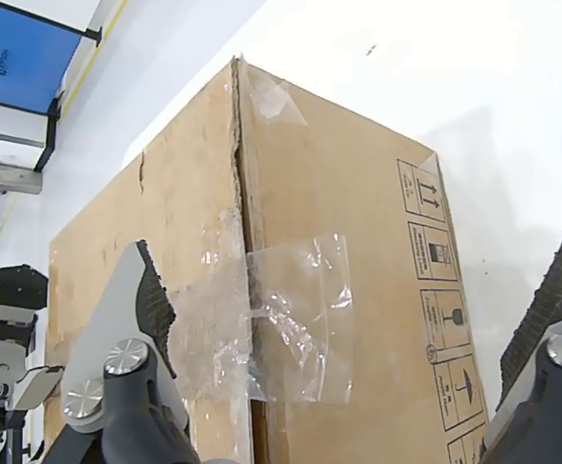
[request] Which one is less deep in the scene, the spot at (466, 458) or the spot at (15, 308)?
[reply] spot at (466, 458)
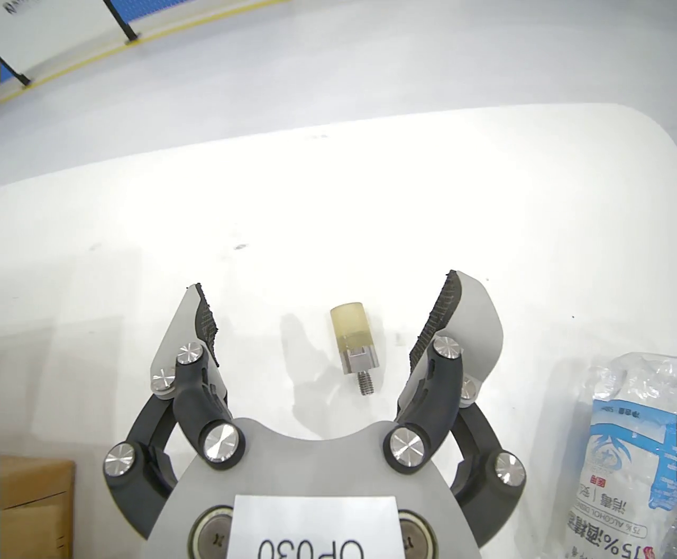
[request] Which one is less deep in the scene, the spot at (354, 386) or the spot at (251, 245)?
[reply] spot at (354, 386)
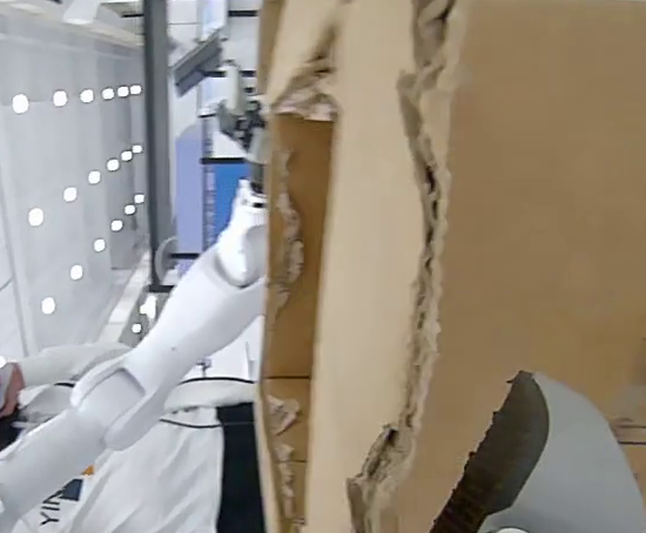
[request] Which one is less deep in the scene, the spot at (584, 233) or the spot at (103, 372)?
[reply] spot at (584, 233)
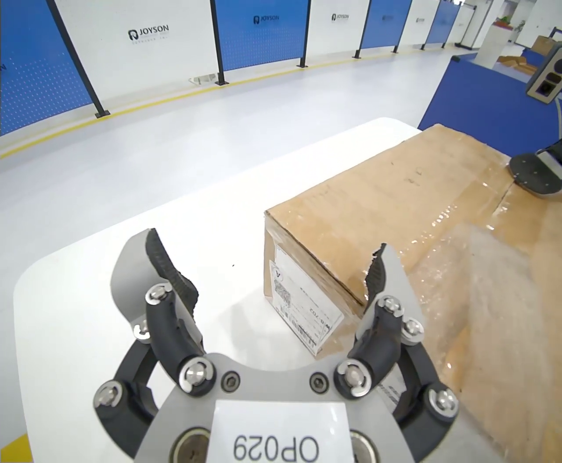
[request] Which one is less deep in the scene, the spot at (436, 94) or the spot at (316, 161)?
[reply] spot at (316, 161)
